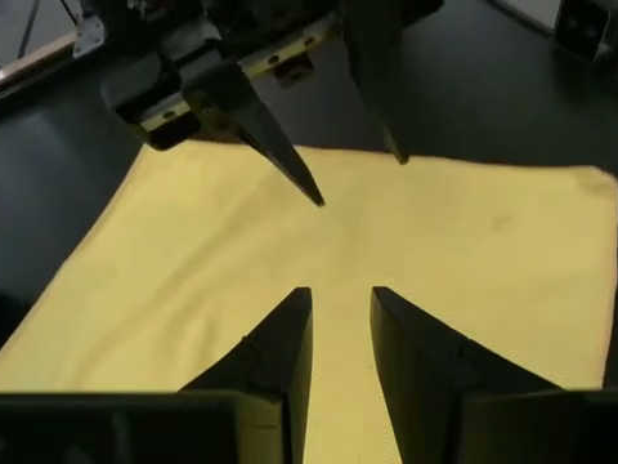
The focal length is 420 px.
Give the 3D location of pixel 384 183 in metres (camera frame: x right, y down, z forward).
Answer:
(0.055, -0.035, 0.307)

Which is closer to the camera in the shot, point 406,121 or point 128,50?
point 406,121

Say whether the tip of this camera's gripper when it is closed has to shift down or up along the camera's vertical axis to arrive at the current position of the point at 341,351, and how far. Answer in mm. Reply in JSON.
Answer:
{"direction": "down", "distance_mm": 49}

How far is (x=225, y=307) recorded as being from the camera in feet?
0.94

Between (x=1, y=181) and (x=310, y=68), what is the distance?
443 millimetres

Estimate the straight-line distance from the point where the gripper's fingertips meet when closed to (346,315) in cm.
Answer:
14.9

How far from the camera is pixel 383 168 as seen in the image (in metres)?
0.32

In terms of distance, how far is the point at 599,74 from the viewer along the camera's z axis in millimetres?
304

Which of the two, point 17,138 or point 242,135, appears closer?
point 242,135

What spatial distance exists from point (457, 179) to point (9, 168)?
513mm

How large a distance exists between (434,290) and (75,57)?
0.61 meters

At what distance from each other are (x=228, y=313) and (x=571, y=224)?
221 millimetres

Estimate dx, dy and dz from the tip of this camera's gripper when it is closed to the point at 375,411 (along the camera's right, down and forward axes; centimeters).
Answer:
(2.6, 7.4, 10.9)

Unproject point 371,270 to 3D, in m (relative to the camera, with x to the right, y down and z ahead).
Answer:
(0.040, 0.024, 0.268)

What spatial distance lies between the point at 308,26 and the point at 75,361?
0.27 metres

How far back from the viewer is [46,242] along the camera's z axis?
15.30 inches

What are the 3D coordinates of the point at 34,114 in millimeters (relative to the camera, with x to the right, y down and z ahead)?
(-378, -162, 565)

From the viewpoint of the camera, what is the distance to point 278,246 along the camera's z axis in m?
0.30

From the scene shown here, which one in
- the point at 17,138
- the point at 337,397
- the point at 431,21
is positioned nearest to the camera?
the point at 337,397

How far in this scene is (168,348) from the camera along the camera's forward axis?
0.918 ft

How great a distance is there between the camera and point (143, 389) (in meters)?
0.27

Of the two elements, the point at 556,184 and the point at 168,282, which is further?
the point at 168,282

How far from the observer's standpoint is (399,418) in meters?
0.08

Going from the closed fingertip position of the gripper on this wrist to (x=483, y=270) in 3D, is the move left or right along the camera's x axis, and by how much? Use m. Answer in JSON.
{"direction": "right", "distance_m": 0.094}

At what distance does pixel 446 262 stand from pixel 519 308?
48mm

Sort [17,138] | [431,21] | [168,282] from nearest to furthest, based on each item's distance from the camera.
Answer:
[168,282] < [431,21] < [17,138]

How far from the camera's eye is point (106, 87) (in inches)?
7.65
